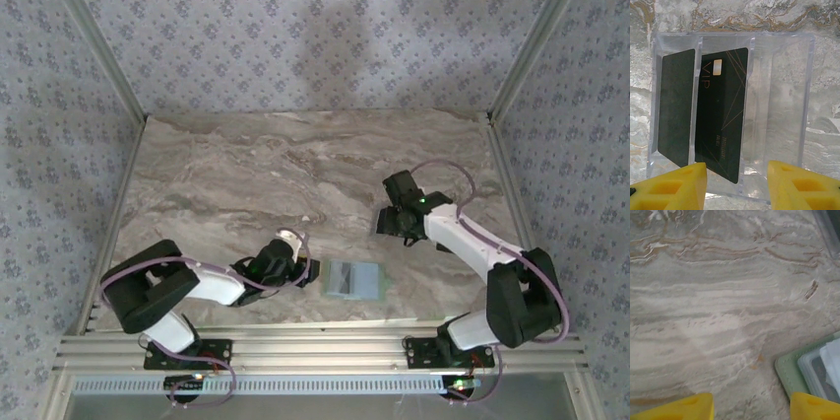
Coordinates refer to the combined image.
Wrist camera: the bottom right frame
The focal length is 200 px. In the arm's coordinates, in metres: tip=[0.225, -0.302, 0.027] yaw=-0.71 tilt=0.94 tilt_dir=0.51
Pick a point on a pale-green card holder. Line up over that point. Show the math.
Pale-green card holder: pixel (788, 368)
Going straight down, the gripper lands at: (740, 404)
Gap right in the picture ≈ 0.028 m
Gap up in the picture ≈ 0.021 m
Picture right, in the arm's axes = (cos(yaw), sin(yaw)) = (cos(-0.71), sin(-0.71)) = (0.758, -0.652)
Picture up, in the arm's axes = (-sin(yaw), cos(yaw)) = (0.652, 0.758)
Move = gap right × picture right + gap up × picture up = 0.028 × (0.758, -0.652) + 0.021 × (0.652, 0.758) = (0.035, -0.002) m
Target = tip + move = (0.225, -0.302) + (0.035, -0.002) = (0.260, -0.304) m
Distance to move = √(0.035² + (-0.002)²) = 0.035 m
Lined up already (within 0.02 m)? 0.035 ≥ 0.02, so no
